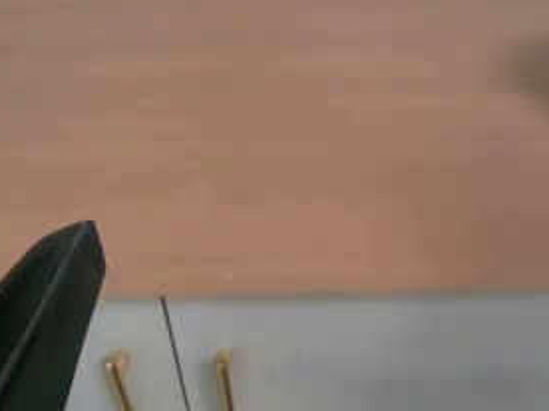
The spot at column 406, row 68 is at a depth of 65.2 cm.
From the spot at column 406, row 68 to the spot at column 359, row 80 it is 5.5 cm.
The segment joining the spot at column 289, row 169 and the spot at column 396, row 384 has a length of 19.0 cm.
